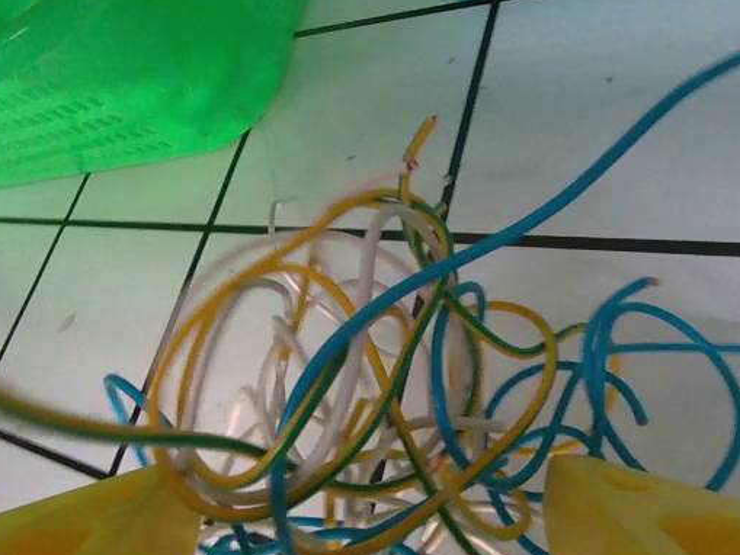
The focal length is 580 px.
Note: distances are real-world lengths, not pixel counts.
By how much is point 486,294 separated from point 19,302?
0.23 m

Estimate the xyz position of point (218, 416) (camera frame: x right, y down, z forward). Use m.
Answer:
(-0.050, 0.046, 0.190)

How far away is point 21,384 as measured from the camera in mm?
243

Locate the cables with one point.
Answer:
[385, 406]

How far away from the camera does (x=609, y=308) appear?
0.477 ft

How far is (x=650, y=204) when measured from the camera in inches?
6.16

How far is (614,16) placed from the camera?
0.613 feet

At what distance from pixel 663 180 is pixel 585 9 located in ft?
0.24

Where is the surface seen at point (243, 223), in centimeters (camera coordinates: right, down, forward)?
(-4.9, -2.1, 22.3)

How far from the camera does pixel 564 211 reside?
0.546 feet

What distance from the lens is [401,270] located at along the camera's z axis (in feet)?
0.58

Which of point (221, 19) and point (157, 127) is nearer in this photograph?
point (221, 19)

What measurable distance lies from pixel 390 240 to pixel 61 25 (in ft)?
0.36

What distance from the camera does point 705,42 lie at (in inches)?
6.65

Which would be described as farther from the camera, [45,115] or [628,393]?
[45,115]

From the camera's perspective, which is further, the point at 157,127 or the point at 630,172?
the point at 157,127

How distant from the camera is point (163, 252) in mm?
237

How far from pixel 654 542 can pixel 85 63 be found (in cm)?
18.3
